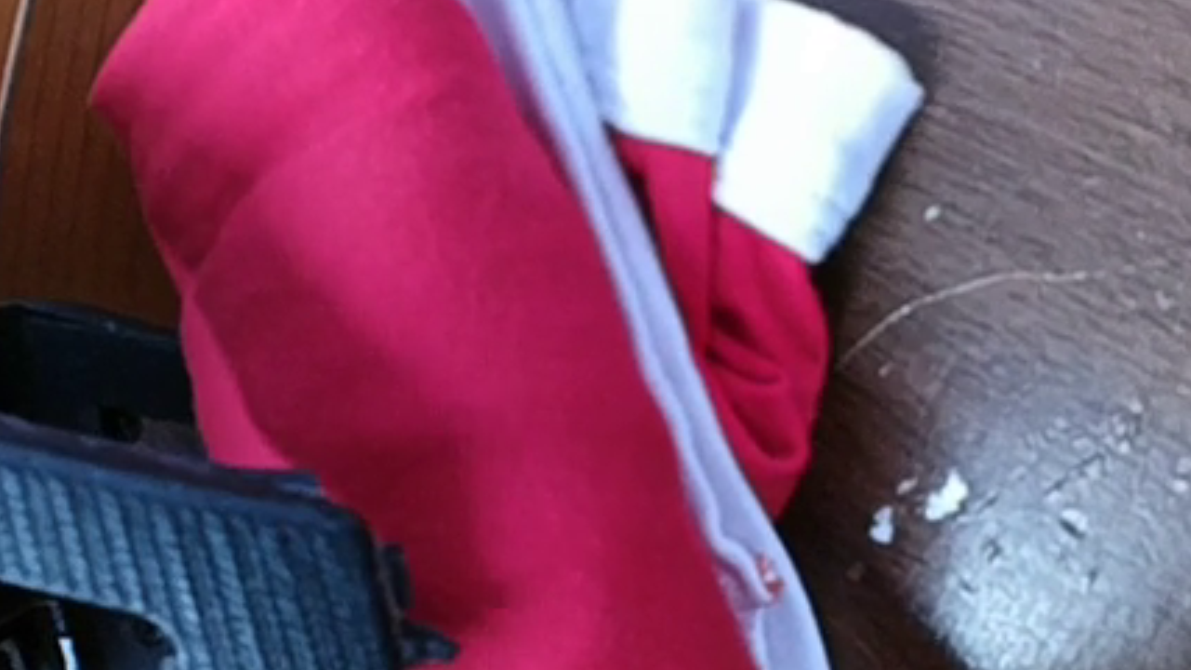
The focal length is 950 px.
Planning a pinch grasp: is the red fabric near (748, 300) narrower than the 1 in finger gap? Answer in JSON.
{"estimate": true}

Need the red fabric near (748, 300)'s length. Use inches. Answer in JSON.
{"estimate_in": 1.2}

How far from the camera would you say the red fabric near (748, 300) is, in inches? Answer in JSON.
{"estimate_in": 3.4}

